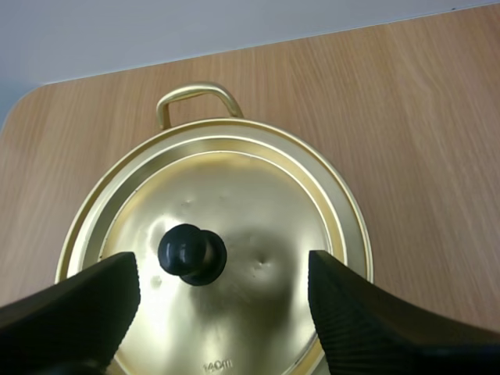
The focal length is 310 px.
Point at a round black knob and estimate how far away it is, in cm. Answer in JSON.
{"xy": [191, 253], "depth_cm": 13.1}
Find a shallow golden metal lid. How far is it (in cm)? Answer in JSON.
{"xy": [250, 196], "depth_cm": 16.9}
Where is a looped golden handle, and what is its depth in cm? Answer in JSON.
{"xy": [195, 90], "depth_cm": 18.0}
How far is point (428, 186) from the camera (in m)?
0.224
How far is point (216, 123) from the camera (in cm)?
18.7
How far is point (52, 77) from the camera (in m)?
0.347
